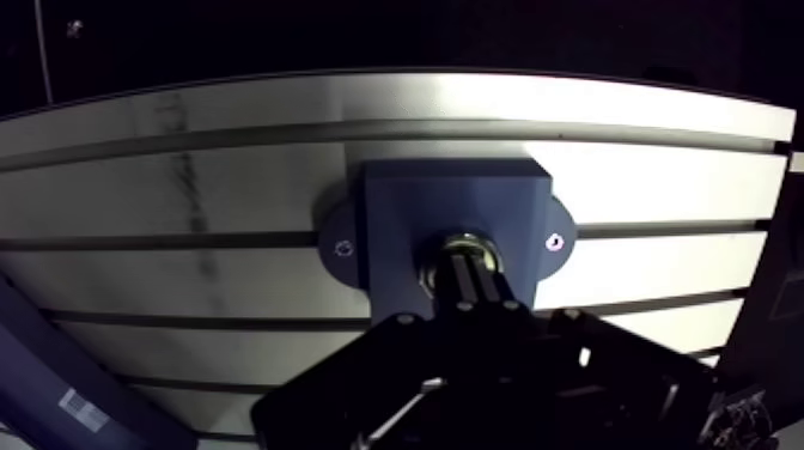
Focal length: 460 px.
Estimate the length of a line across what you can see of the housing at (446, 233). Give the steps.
True size: about 11.7 cm
Edges: (317, 247), (573, 221)
Size in the image = sqrt((573 - 317)^2 + (247 - 221)^2) = 257 px
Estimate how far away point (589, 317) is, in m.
0.13
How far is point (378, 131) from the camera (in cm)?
19.4
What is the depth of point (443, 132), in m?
0.19
